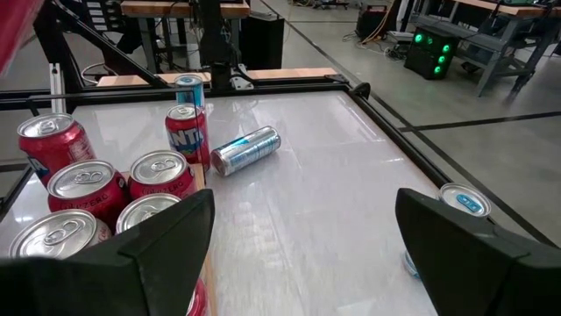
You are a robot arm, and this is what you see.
Q1. Of the silver can @ (246, 149) and pixel (93, 39), which sits deeper in the scene?
A1. pixel (93, 39)

Q2. Of pixel (321, 197) and pixel (388, 150), which sits deeper in the scene?
A2. pixel (388, 150)

Q3. Of pixel (385, 152) and pixel (178, 88), which sits deeper in the scene?
A3. pixel (385, 152)

Q4. Of the standing red can @ (188, 132) and pixel (394, 120), which sits deeper in the scene?
A4. pixel (394, 120)

Q5. Say whether pixel (36, 160) is located less than 180 mm from the camera that shot this.
A5. no

Q6. need distance the standing red can @ (188, 132) to the silver can @ (246, 149)
A6. 109 mm

